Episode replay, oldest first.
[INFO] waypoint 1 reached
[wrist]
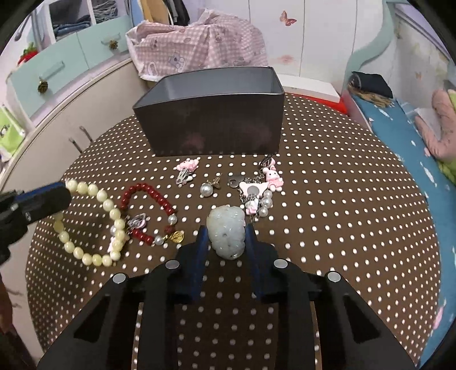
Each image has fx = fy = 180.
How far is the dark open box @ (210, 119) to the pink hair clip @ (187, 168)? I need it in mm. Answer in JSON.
{"estimate_mm": 53}
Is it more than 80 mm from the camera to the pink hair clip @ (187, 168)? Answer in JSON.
{"estimate": true}
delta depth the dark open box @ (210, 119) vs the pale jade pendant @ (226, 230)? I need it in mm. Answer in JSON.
{"estimate_mm": 31}
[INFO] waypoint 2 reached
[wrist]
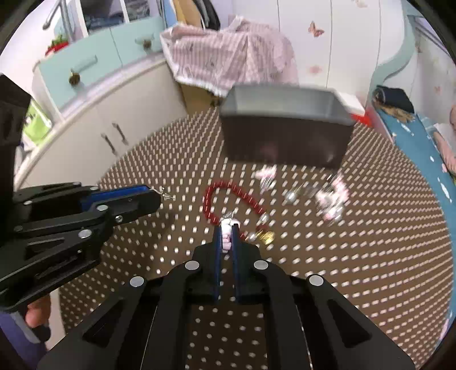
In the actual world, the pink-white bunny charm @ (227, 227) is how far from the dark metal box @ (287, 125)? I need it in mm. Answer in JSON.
{"estimate_mm": 113}
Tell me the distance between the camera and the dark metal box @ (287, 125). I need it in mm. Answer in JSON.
{"estimate_mm": 156}
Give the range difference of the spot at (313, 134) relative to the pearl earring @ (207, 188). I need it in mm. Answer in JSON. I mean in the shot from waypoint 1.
{"estimate_mm": 42}
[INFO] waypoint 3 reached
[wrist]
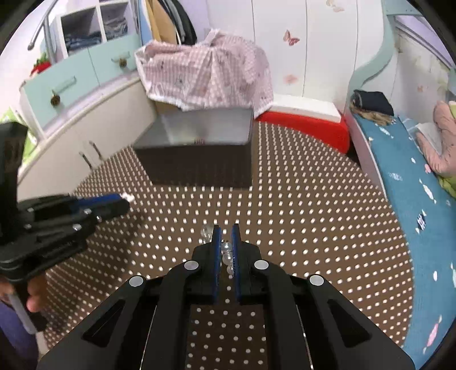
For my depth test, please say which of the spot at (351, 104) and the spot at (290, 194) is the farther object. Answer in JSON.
{"estimate": "spot at (351, 104)"}
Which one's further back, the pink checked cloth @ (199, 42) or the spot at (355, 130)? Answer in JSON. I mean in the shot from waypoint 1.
{"estimate": "pink checked cloth @ (199, 42)"}
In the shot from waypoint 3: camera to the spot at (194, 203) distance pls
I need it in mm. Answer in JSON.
{"estimate_mm": 212}
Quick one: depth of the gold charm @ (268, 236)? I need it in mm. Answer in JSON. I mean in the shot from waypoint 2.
{"estimate_mm": 150}
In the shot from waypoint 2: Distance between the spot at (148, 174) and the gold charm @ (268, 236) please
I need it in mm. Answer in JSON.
{"estimate_mm": 175}
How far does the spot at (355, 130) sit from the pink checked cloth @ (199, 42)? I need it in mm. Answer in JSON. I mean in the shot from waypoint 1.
{"estimate_mm": 666}
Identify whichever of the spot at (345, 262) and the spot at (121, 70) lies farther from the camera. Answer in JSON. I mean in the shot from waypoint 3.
{"estimate": "spot at (121, 70)"}
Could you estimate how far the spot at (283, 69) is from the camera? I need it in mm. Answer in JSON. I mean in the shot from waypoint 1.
{"estimate_mm": 1114}
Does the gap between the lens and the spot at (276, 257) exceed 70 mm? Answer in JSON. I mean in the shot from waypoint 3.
{"estimate": true}
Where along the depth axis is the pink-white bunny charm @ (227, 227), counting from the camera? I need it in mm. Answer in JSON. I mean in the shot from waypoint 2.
{"estimate_mm": 122}
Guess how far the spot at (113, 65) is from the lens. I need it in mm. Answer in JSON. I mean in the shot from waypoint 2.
{"estimate_mm": 537}
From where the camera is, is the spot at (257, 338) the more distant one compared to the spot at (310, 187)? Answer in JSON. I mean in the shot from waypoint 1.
{"estimate": false}
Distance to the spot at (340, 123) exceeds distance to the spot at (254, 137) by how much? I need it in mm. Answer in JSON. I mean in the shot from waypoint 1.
{"estimate_mm": 42}
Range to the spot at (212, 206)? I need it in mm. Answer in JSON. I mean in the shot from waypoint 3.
{"estimate_mm": 206}
